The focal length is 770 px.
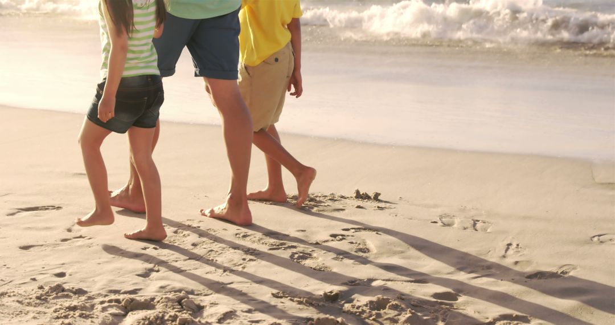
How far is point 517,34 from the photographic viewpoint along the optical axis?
38.8 feet

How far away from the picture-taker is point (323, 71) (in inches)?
354

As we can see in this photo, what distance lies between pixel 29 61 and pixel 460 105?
5.44 meters

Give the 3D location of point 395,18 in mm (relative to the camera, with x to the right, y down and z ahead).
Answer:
(1529, -2498, 13312)

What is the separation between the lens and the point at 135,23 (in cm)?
312

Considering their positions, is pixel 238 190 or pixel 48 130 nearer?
pixel 238 190

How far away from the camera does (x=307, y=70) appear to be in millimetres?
8992

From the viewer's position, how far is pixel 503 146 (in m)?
5.43

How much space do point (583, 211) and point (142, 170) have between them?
232 cm

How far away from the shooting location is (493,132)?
5.87 metres

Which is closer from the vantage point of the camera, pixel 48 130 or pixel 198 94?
pixel 48 130

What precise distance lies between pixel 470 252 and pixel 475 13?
10.0 metres

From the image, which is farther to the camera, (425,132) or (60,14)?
(60,14)

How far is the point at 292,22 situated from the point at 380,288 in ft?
5.36

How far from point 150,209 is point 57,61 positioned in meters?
6.72

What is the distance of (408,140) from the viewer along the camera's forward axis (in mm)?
5602

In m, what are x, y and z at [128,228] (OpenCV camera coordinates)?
(-0.85, 0.31, 3.63)

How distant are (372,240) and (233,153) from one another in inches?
31.3

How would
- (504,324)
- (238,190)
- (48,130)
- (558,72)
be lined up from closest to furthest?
(504,324) → (238,190) → (48,130) → (558,72)

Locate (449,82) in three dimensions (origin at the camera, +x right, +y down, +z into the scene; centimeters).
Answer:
(151, -85, 817)

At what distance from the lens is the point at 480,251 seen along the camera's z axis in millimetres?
3484

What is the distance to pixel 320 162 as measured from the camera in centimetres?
505

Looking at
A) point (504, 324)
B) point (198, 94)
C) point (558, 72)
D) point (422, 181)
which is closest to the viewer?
point (504, 324)
